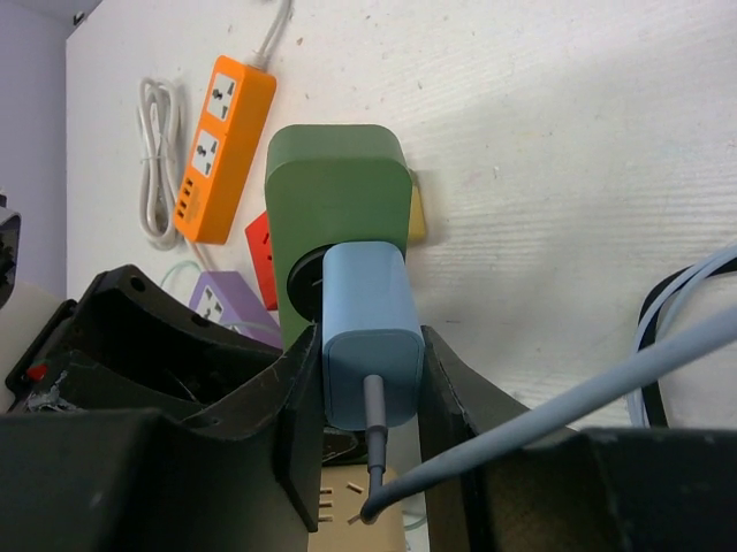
With the camera turned upside down around its lens axis, which side of the light blue plug would the orange power strip be on, left or right? Answer in JSON. -> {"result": "right"}
The gripper is over the orange power strip and must go to the light blue plug. Which way across the image should it move, left or right? Answer in JSON. -> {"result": "right"}
